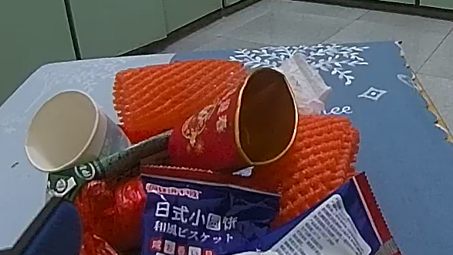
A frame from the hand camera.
Can you estimate how wide the red cup actually is (cm)? 5.2 centimetres
Can you tell how far the red cup is from the camera (cm)? 28.7 centimetres
Give me a length estimate for the red cup. Use cm. 8.8 centimetres
